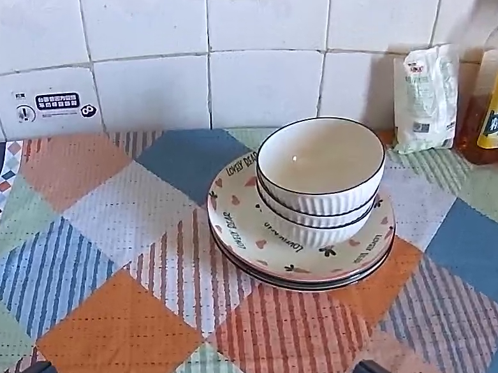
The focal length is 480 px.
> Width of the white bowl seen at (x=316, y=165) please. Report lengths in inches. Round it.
5 inches
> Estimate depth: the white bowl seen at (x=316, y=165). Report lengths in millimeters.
442 millimeters
